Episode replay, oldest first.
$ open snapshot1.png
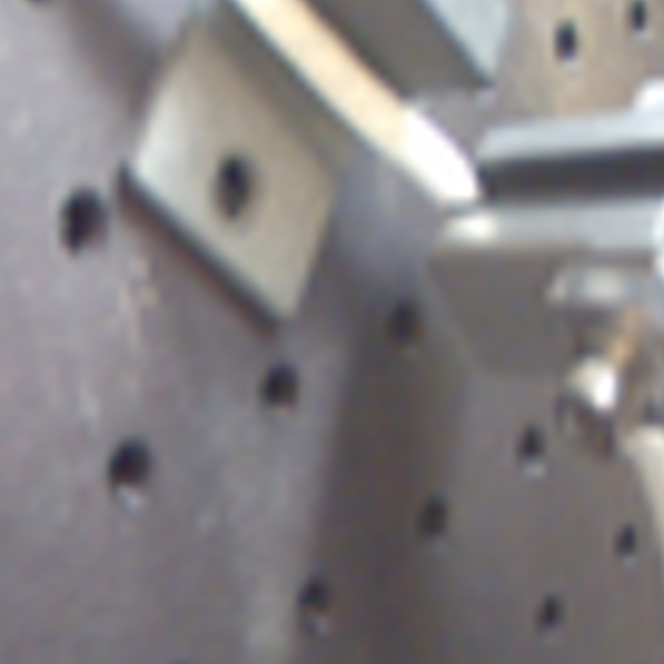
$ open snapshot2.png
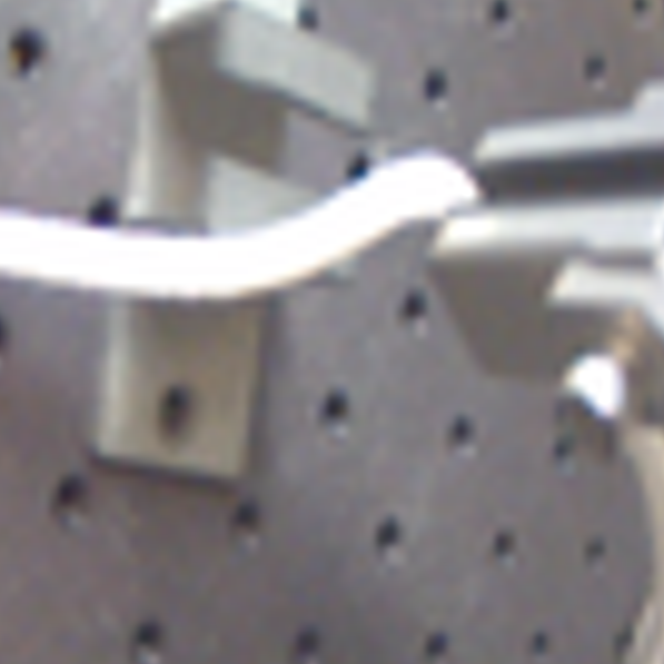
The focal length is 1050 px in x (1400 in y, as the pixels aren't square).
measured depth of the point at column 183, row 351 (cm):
17.5
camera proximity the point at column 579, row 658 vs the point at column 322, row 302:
point at column 322, row 302
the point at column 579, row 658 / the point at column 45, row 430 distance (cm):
14.7
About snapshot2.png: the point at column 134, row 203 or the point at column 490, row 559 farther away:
point at column 490, row 559
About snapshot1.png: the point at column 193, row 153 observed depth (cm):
13.2
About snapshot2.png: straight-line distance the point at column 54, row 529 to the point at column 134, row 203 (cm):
4.2
